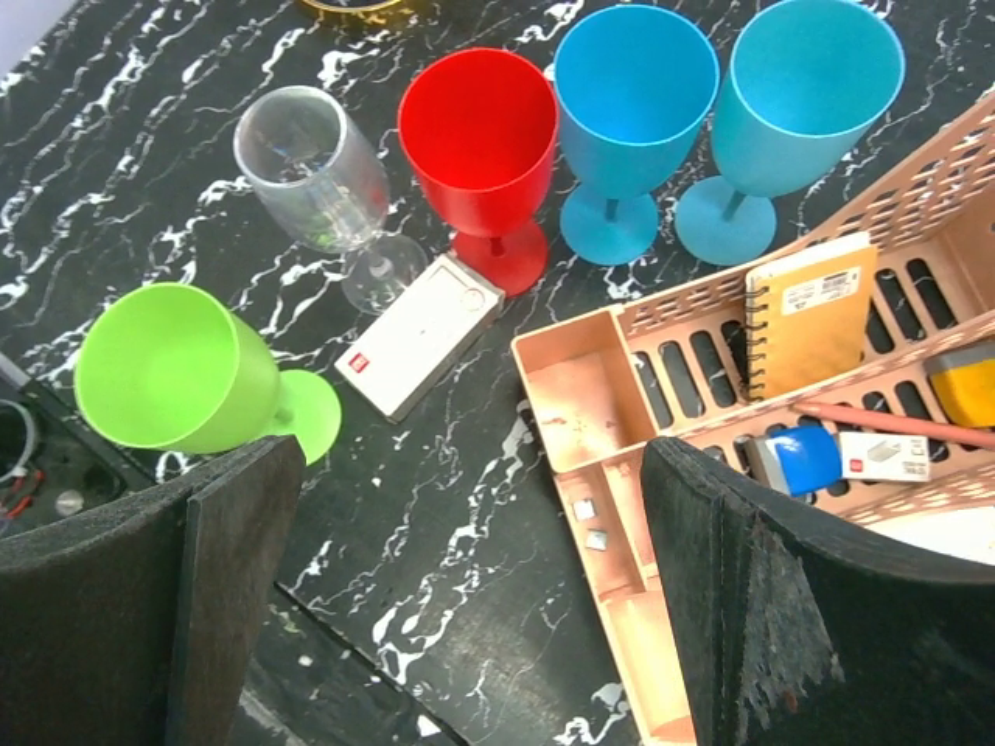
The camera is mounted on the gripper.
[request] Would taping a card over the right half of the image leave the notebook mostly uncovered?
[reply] no
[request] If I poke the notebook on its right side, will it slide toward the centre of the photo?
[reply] yes
